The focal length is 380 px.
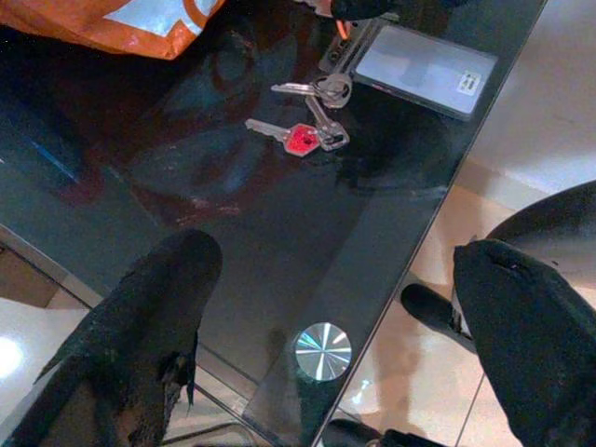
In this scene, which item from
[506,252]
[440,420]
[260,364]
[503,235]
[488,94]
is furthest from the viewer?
[440,420]

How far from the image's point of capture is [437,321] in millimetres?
701

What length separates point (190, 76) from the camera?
0.867 ft

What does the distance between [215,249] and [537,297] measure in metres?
0.073

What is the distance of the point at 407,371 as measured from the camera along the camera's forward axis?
0.693m

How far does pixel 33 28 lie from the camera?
0.245 meters

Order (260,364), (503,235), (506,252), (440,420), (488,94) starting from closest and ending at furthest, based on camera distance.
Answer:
(506,252) < (260,364) < (488,94) < (503,235) < (440,420)

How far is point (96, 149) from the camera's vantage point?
0.248 metres

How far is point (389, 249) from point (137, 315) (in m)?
0.172

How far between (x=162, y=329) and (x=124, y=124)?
0.224 metres

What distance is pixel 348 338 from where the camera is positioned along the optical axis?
20.2cm

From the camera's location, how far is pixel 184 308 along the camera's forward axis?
0.078 metres

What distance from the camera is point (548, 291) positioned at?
0.226ft

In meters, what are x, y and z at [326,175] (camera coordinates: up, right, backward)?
(0.030, 0.016, -0.233)

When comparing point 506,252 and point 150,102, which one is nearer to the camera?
point 506,252

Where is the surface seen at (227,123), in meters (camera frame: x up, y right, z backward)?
(0.066, -0.048, -0.248)

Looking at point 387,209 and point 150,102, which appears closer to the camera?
point 387,209

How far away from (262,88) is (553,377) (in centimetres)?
23.5

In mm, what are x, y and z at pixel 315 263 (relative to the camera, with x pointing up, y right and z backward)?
(-22, 8, -216)

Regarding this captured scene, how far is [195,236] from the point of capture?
0.311 feet

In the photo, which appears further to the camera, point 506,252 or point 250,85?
point 250,85

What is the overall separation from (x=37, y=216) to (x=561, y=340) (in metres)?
0.270

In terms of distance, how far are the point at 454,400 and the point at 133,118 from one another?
686 mm
